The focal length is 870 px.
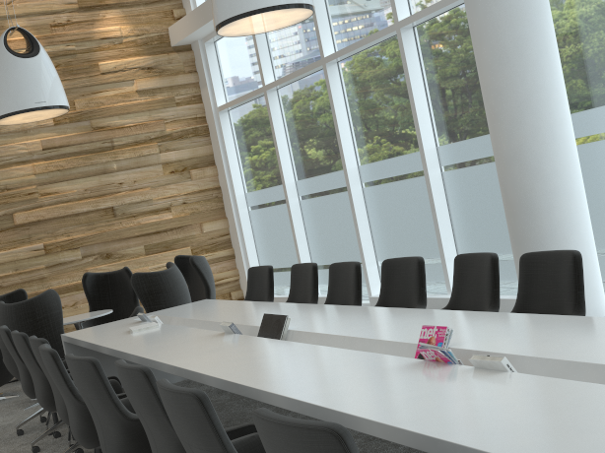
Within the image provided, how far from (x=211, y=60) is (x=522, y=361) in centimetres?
1073

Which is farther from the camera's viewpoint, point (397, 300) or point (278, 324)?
point (397, 300)

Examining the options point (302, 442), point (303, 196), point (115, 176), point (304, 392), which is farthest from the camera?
point (115, 176)

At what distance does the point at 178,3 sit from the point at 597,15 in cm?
791

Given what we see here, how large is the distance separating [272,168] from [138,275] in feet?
14.1

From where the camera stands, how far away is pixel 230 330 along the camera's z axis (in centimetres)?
591

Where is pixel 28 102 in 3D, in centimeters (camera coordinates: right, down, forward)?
(-304, -137, 951)

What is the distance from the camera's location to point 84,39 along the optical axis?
514 inches

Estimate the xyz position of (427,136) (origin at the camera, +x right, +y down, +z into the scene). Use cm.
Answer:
(134, -97, 960)

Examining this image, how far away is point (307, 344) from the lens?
16.0 feet

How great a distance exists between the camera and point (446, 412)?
2982 mm

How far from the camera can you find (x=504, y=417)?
110 inches

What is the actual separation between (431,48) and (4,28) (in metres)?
6.66

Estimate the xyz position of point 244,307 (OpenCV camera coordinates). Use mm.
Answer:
(-485, 684, 7319)

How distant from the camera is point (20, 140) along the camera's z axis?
12627mm

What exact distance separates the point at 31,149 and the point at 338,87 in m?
4.79

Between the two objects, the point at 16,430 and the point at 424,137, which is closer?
the point at 16,430

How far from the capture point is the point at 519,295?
5208 mm

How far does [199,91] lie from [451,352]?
1073cm

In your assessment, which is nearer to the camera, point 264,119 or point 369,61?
point 369,61

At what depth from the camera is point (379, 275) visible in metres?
11.1

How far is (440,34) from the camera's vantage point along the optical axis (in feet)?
30.2

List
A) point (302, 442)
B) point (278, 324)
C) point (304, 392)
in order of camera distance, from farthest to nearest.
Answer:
point (278, 324), point (304, 392), point (302, 442)
